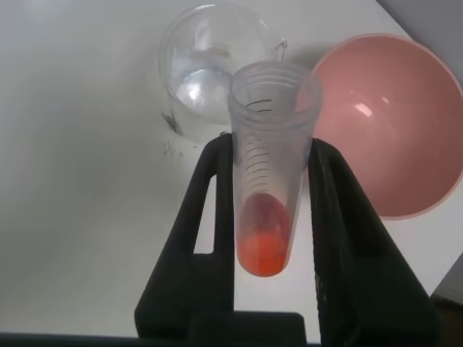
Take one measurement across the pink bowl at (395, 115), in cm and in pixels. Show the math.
Physical size: about 14.8 cm
Edges: (336, 47), (452, 189)
Size in the image = sqrt((452 - 336)^2 + (189 - 47)^2) = 183 px
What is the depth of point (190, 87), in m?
0.31
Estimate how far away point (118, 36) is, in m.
0.31
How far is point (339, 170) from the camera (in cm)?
10.4
